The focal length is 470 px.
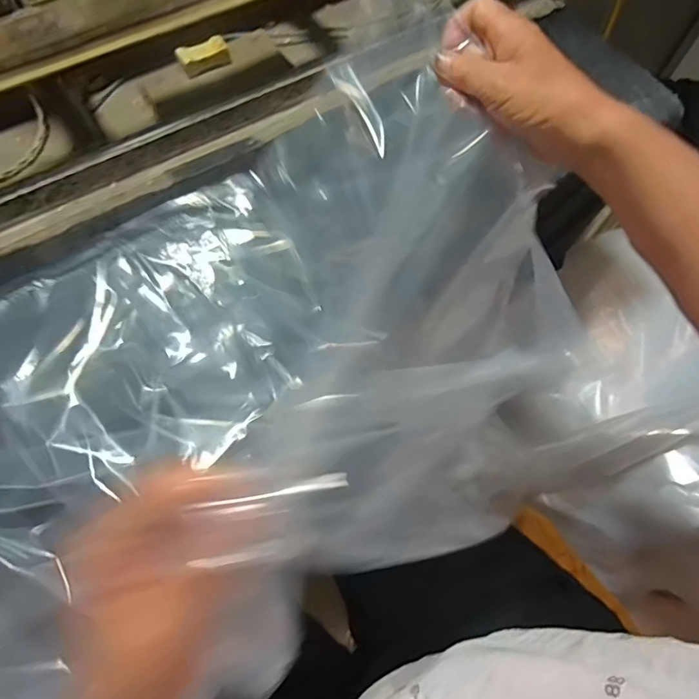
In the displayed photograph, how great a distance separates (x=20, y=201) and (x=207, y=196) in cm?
16.7

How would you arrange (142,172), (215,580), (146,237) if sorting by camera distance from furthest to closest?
(142,172) > (146,237) > (215,580)

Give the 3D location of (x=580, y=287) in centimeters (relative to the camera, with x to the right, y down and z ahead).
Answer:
(38.8, -10.3, 78.5)

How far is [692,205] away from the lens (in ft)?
0.933

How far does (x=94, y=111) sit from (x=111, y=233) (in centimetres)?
16.8

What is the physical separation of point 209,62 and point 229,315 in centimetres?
28.1

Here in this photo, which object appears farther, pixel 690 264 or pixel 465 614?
pixel 465 614

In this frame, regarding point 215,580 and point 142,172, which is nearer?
point 215,580

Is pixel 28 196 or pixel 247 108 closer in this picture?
pixel 28 196

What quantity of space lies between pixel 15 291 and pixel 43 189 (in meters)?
0.101

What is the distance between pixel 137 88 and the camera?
0.490 meters

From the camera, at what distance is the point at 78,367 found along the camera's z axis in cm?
36.9

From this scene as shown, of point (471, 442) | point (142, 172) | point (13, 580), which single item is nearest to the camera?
point (13, 580)

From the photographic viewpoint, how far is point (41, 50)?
0.356 m

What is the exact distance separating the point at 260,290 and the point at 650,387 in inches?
24.26

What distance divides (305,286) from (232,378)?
0.319 feet

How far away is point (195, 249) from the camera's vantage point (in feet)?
1.361

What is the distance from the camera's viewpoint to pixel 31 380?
35.8 cm

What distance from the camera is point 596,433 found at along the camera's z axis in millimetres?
735

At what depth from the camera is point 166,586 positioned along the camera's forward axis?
7.42 inches

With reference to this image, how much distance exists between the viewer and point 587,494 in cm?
73.6

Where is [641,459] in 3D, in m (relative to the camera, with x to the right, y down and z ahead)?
(0.447, 0.168, 0.716)

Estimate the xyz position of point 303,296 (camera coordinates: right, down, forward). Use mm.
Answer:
(-39, -45, 391)
